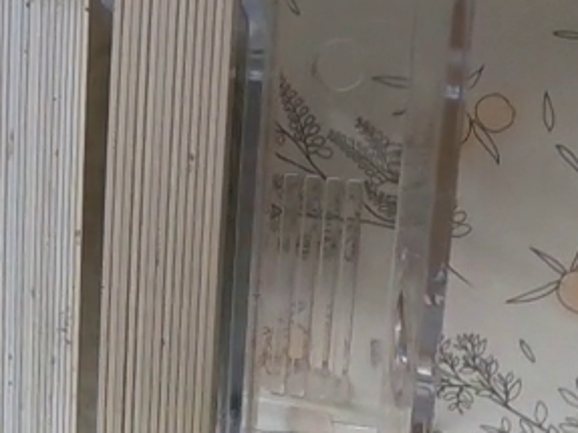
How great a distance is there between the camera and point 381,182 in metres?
0.172

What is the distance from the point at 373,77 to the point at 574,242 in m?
0.057

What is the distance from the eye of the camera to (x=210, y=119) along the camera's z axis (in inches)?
3.95

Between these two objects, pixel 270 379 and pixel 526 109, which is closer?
pixel 526 109

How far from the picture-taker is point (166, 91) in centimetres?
10.1

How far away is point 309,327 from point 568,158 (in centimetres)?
6.9

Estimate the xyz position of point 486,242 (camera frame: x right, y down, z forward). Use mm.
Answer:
(44, 6, 170)

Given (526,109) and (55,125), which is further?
(526,109)

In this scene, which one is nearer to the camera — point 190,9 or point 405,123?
point 190,9

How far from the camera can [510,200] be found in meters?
0.168

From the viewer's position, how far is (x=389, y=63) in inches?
6.57

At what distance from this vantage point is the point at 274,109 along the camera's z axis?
17.3 centimetres

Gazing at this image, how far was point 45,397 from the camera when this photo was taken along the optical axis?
11.0 cm

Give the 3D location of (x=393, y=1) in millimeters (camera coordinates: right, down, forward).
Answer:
(22, -46, 165)

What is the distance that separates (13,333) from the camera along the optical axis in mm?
109

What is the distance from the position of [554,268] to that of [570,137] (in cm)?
2.9

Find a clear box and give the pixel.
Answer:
(347, 117)
